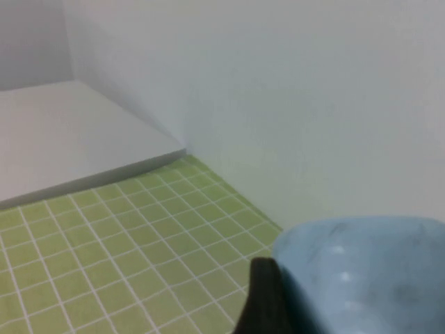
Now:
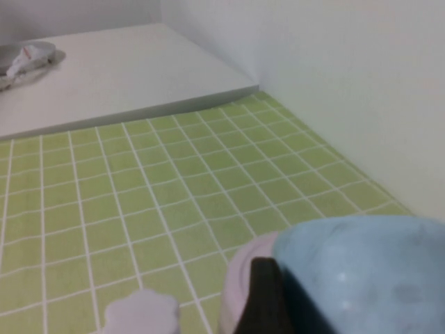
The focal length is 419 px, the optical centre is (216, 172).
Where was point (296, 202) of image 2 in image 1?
[237, 262]
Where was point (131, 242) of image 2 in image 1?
[108, 314]
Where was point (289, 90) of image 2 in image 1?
[217, 159]
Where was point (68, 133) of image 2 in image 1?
[19, 209]
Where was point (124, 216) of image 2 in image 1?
[95, 290]
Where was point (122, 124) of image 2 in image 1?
[69, 196]
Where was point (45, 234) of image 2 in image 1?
[28, 315]
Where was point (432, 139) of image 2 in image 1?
[332, 210]
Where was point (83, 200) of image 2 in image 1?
[53, 278]
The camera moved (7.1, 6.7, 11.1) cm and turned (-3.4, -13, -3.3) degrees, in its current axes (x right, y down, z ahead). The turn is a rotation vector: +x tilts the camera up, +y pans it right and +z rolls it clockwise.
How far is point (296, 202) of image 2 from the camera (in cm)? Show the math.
Match in image 1: (237, 262)
Lens distortion: small
Without the rotation = (237, 262) rotated by (3.4, 13, 3.3) degrees = (330, 243)
Shift in y = 243 - 202 = 41 px
Pixels from centre = 243 - 172 = 71 px
Depth = (focal length * move down - pixels from centre * move ahead) / shift = (419 * 6.7 - 71 * 11.1) / 41 = (2807.3 - 788.1) / 41 = 2019.2 / 41 = 49.2 cm
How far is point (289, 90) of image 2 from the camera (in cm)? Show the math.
Match in image 1: (217, 159)
Lens distortion: small
Without the rotation = (217, 159) rotated by (3.4, 13, 3.3) degrees = (315, 136)
Shift in y = 136 - 90 = 46 px
Pixels from centre = 136 - 172 = -36 px
Depth = (focal length * move down - pixels from centre * move ahead) / shift = (419 * 6.7 - (-36) * 11.1) / 46 = (2807.3 - (-399.6)) / 46 = 3206.9 / 46 = 69.7 cm
